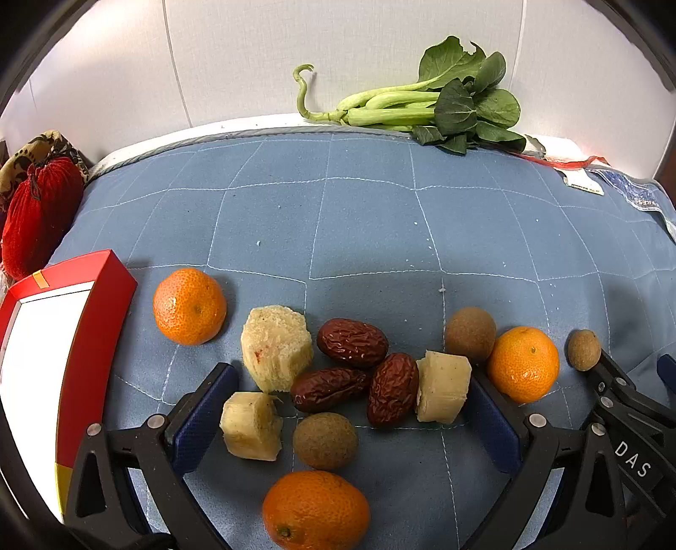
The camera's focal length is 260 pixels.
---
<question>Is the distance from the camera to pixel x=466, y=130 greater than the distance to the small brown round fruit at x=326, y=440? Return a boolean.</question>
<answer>true</answer>
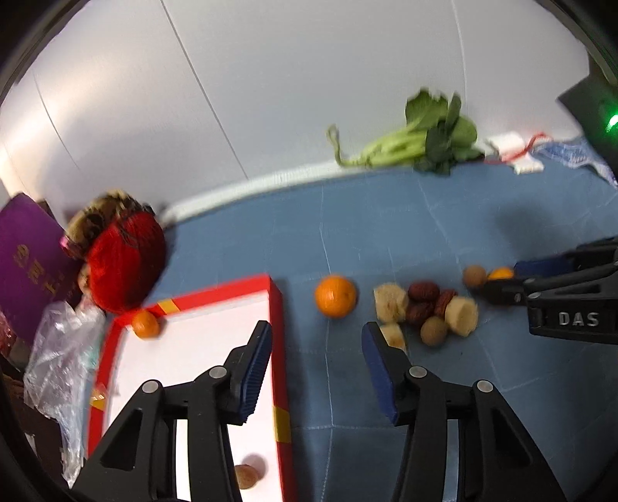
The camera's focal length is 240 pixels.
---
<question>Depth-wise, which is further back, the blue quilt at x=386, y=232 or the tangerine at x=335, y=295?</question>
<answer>blue quilt</answer>
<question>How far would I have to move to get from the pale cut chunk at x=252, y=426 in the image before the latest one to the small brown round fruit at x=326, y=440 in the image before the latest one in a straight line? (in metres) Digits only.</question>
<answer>0.024</answer>
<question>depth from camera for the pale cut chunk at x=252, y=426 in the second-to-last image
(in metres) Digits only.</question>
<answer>0.071</answer>
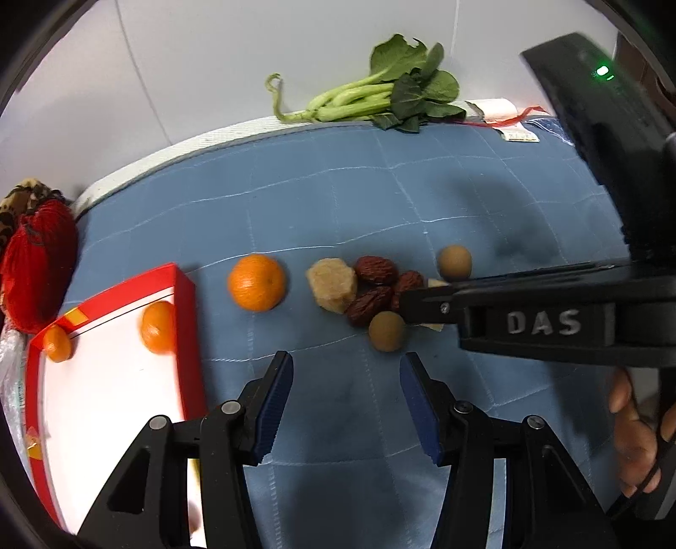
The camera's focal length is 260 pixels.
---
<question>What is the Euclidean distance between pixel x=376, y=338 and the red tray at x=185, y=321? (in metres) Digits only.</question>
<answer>0.116</answer>
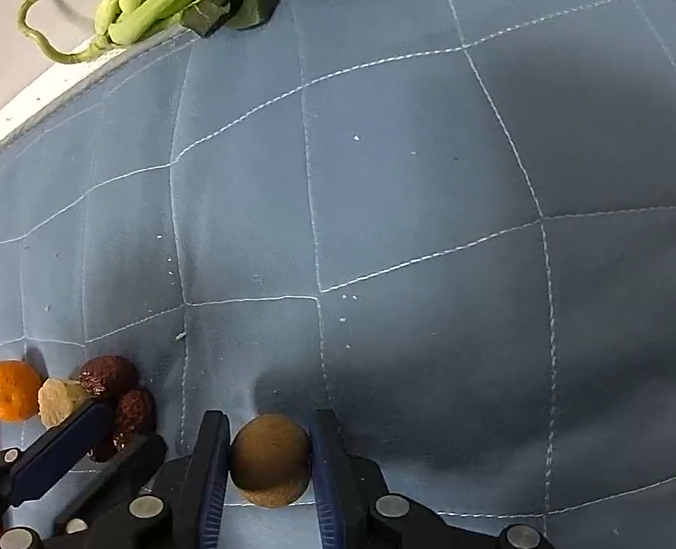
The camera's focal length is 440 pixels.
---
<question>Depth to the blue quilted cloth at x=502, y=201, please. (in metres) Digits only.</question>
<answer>0.115</answer>
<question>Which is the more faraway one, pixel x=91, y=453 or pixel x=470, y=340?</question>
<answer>pixel x=91, y=453</answer>
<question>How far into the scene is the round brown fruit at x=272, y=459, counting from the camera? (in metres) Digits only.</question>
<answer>0.105</answer>
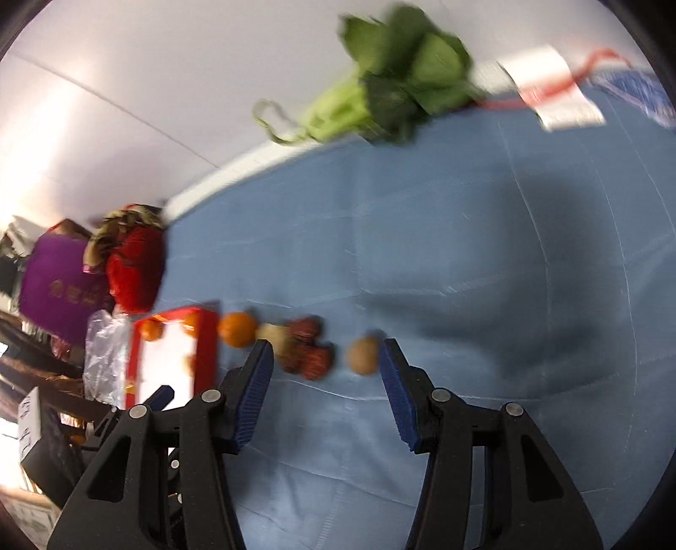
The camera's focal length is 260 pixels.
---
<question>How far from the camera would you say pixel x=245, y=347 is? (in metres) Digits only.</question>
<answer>0.238</answer>
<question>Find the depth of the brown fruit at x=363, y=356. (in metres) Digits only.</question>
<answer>0.160</answer>
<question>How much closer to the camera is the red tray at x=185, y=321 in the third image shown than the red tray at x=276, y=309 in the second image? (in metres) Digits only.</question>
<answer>0.062</answer>
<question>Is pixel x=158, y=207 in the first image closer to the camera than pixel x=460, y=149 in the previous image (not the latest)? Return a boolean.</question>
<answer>false</answer>
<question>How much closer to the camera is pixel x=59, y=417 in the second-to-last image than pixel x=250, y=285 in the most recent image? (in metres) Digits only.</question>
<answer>0.098</answer>
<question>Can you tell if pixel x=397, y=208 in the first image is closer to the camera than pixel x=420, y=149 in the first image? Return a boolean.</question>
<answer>true</answer>
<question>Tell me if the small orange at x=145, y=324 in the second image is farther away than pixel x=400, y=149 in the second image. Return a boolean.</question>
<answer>false</answer>
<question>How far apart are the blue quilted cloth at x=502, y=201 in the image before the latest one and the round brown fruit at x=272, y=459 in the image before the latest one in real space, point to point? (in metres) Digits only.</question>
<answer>0.094</answer>
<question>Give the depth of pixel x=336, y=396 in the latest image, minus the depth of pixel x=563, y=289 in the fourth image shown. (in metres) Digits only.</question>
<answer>0.073</answer>
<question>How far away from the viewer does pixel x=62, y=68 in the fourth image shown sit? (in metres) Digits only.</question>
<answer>0.246</answer>
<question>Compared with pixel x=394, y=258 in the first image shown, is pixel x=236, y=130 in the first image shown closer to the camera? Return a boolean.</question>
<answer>false</answer>
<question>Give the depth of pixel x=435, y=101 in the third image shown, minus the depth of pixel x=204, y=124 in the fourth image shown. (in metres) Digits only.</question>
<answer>0.061</answer>
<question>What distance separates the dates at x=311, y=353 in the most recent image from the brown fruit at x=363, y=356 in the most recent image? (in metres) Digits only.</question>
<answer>0.046</answer>
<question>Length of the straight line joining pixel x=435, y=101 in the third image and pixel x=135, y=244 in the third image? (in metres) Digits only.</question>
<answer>0.358</answer>
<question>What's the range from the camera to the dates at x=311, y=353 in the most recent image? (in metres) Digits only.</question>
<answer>0.188</answer>
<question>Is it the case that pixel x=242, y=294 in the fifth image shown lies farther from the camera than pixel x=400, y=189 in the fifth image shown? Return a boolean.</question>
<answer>true</answer>
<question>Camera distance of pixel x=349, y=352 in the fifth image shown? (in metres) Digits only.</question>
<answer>0.168</answer>
